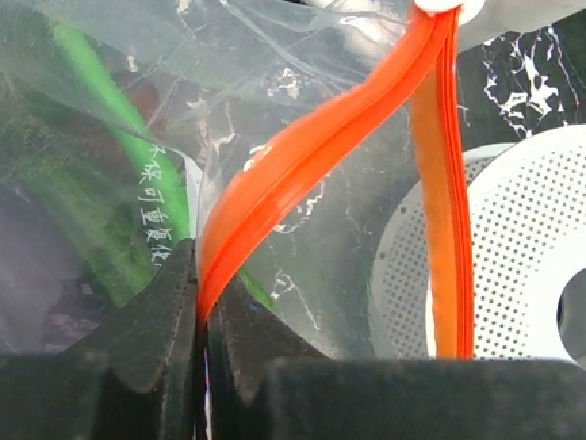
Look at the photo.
How far is it from the orange-red zipper @ 324,148 over to the surface at 398,65?
Options: 0.4 cm | 3.2 cm | 0.8 cm | 1.6 cm
3.2 cm
I need to know if the orange-red zipper @ 324,148 is closer than 5 cm to the camera.
Options: No | Yes
No
Please determine how far apart the surface at 27,221 and the surface at 103,429 are.
Options: 49.4 cm | 28.0 cm
28.0 cm
Which is the far one, the surface at 265,198 or the surface at 582,62?
Options: the surface at 582,62 | the surface at 265,198
the surface at 582,62
